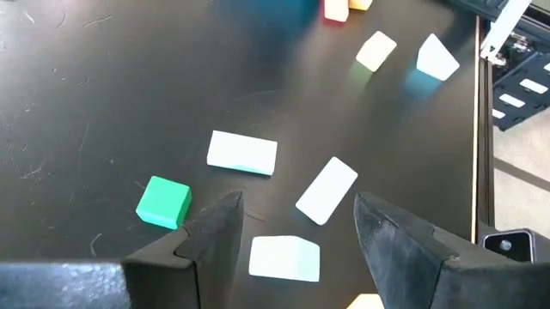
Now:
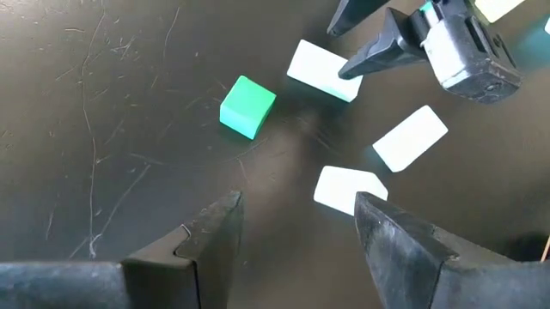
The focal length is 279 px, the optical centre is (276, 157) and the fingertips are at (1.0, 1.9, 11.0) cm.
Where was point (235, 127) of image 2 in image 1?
[158, 223]
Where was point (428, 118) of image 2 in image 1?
[338, 166]
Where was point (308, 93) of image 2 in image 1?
[227, 176]
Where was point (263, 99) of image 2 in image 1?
[177, 193]
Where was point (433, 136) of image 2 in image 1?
[347, 181]
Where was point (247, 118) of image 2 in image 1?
[163, 217]
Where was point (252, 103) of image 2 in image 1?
[167, 200]
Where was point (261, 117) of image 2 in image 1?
[178, 211]
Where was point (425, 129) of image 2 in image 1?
[338, 178]
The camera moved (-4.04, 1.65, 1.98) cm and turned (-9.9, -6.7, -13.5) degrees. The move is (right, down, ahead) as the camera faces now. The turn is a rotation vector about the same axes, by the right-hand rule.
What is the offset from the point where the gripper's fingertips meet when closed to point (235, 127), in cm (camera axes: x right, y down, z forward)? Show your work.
Match in image 1: (158, 223)
Lens distortion: small
Without the rotation = (158, 223) rotated by (9.9, 6.7, 13.5) degrees = (190, 149)
Disparity in x = 190 - 235 = -45 px
Pixels from centre = 190 - 276 = -86 px
Depth = (focal length · move right - pixels from centre · move ahead) / disparity = (279 · (-4.04) - (-86) · 1.98) / (-45) = (-1127.16 - (-170.28)) / (-45) = -956.88 / (-45) = 21.3 cm
Right of the camera = (x - centre x) · depth / focal length = (235 - 276) · 21.3 / 279 = -3.1 cm
Down from the camera = (y - centre y) · depth / focal length = (127 - 157) · 21.3 / 279 = -2.3 cm
Offset = (right, down, depth) - fingertips = (-3.1, -2.3, 21.3) - (1.0, 1.9, 11.0) = (-4.1, -4.2, 10.3) cm
Between the fingers? no
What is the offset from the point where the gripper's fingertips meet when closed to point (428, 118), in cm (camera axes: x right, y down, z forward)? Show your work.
Match in image 1: (338, 166)
Lens distortion: small
Without the rotation = (338, 166) rotated by (9.9, 6.7, 13.5) degrees = (375, 136)
Disparity in x = 375 - 428 = -53 px
Pixels from centre = 375 - 276 = 99 px
Depth = (focal length · move right - pixels from centre · move ahead) / disparity = (279 · (-4.04) - 99 · 1.98) / (-53) = (-1127.16 - 196.02) / (-53) = -1323.18 / (-53) = 25.0 cm
Right of the camera = (x - centre x) · depth / focal length = (428 - 276) · 25.0 / 279 = 13.6 cm
Down from the camera = (y - centre y) · depth / focal length = (118 - 157) · 25.0 / 279 = -3.5 cm
Offset = (right, down, depth) - fingertips = (13.6, -3.5, 25.0) - (1.0, 1.9, 11.0) = (12.6, -5.4, 14.0) cm
Between the fingers? no
